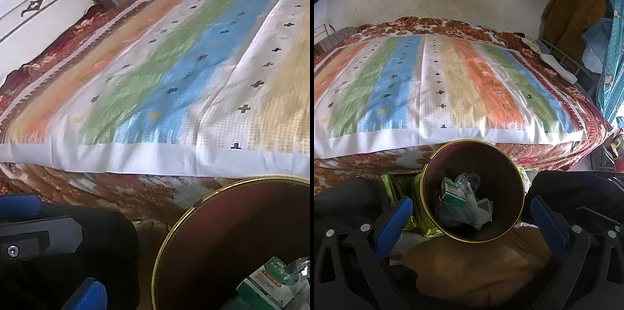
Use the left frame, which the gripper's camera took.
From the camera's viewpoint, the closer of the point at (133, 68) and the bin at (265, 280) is the bin at (265, 280).
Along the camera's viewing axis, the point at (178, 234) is 0.38 m out.
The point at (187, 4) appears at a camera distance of 0.93 m.
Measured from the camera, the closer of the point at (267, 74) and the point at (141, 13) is the point at (267, 74).
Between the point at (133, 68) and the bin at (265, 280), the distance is 0.48 m.
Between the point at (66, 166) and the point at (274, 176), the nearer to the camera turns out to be the point at (274, 176).
